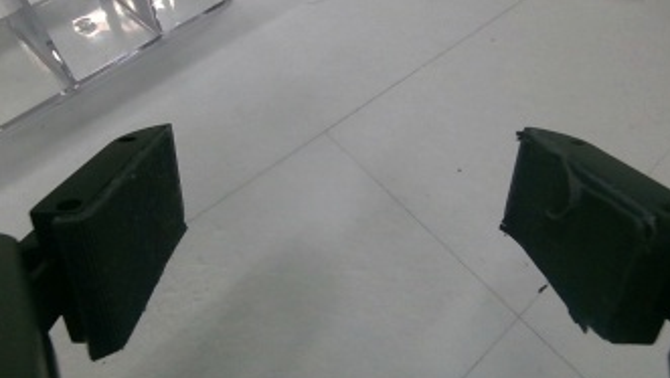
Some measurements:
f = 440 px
Comparing how far pixel (509, 269) and pixel (294, 9) are from the camera, the farther is pixel (294, 9).
Measured point to point, pixel (420, 281) and pixel (9, 288) are 11.1 cm apart.
The distance between the lens and pixel (420, 281) is 14.2 cm.
The distance from the camera to pixel (9, 288) is 5.9 cm.
The camera sees pixel (90, 112) at a depth of 16.6 cm.
